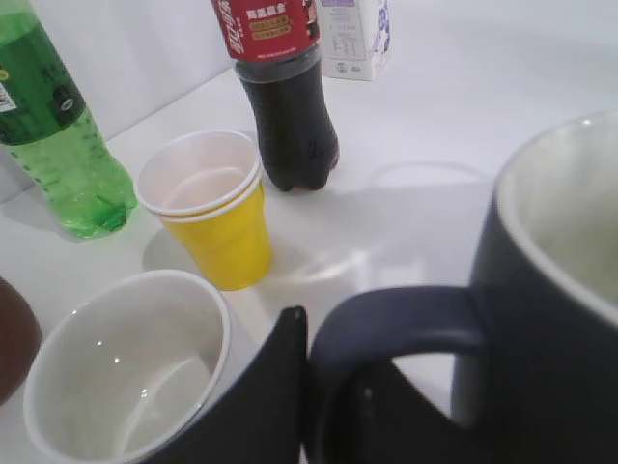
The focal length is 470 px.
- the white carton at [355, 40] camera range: 42.9 cm
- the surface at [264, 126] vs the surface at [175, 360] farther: the surface at [264, 126]
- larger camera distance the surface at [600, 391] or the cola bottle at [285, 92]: the cola bottle at [285, 92]
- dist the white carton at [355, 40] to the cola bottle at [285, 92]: 16.5 cm
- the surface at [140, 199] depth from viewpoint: 25.2 cm
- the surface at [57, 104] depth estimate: 29.7 cm
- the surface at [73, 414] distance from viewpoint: 18.9 cm
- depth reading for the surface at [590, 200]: 10.3 cm
